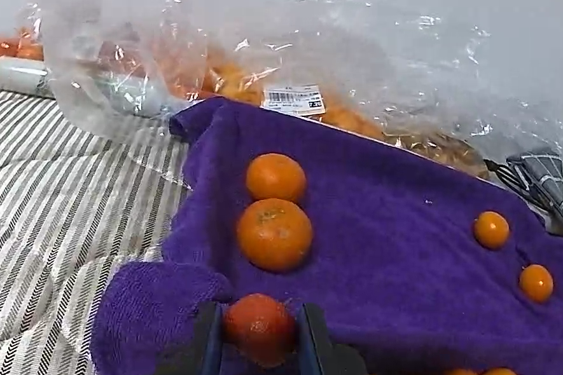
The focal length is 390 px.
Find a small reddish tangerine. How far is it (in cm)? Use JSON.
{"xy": [535, 279], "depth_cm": 25.7}
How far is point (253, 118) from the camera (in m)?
0.299
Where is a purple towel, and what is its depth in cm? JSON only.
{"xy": [404, 285], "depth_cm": 23.8}
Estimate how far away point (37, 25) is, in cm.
27.8
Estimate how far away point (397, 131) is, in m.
0.390
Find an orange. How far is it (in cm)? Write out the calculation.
Position in the image: (273, 227)
Edge pixels: (237, 225), (310, 244)
Apparent size = √((310 − 237)² + (244 − 225)²) = 75 px
Physical size ≈ 4.0 cm
Depth = focal length × physical size / apparent size = 390 × 4.0 / 75 = 20.8 cm
